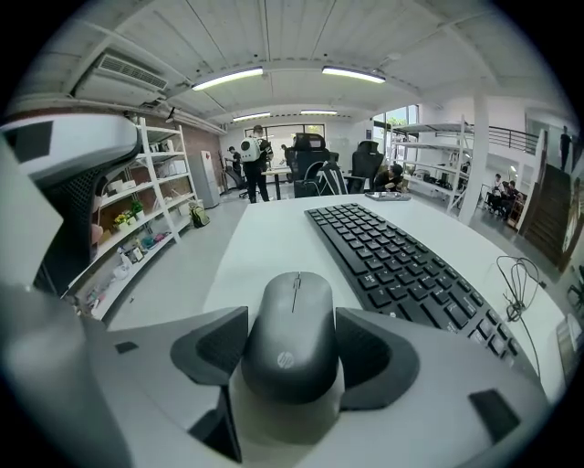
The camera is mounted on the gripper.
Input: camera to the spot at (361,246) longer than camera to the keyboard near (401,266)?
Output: Yes.
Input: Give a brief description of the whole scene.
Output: A gripper holds a dark computer mouse above a white table, with a black keyboard and a thin dark cable nearby. Behind the table is a bright, open room with office chairs, shelving units and several people.
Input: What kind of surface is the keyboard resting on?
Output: It is resting on a smooth white tabletop.
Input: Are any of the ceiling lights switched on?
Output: Yes, several long ceiling lights are glowing.
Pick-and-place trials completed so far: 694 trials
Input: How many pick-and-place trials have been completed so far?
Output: 694 trials
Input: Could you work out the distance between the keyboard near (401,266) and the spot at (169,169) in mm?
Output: 3254
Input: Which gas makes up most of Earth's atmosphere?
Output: Nitrogen makes up most of Earth's atmosphere.
